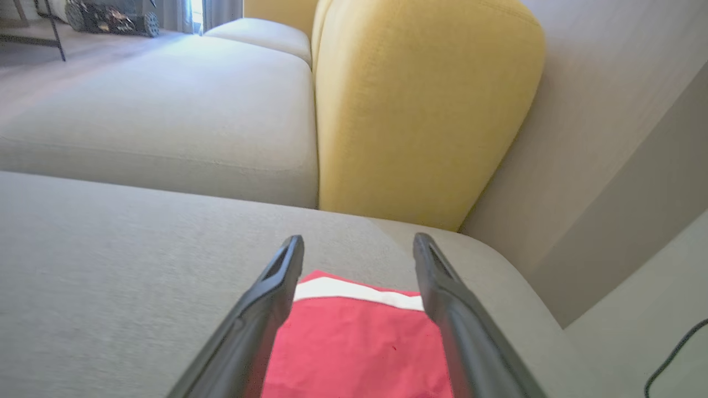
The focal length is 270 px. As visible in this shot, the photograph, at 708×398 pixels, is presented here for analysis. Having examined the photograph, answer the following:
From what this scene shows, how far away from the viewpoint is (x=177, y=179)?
1.520 feet

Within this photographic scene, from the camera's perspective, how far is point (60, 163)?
0.418 meters

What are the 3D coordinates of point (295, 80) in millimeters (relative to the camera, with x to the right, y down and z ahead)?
(-208, -495, 953)

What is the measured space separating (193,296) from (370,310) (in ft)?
0.481

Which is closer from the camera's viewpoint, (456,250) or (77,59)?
(456,250)

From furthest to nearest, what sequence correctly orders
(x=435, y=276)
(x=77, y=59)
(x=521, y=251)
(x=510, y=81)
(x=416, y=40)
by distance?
(x=77, y=59), (x=521, y=251), (x=510, y=81), (x=416, y=40), (x=435, y=276)

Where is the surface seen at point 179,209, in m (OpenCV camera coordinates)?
(-0.201, -0.014, 0.310)

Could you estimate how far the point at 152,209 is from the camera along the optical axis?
29.8 cm

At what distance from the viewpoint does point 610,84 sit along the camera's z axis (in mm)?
338

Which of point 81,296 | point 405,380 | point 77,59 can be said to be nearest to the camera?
point 405,380

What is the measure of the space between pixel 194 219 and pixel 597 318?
72.6cm

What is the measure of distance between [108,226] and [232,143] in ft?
0.935

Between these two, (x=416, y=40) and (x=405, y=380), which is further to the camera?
(x=416, y=40)

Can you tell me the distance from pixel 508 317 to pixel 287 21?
2.734 metres

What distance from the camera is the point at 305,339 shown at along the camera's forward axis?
0.183 metres

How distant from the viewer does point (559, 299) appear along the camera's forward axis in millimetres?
503

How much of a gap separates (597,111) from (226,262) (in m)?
0.496

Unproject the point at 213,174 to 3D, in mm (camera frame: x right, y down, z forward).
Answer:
(-247, -81, 477)

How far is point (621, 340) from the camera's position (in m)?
0.486

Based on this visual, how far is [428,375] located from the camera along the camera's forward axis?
0.184m

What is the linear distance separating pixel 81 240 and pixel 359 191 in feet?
1.212

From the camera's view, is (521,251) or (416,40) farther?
(521,251)

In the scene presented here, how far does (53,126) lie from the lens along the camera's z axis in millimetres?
426
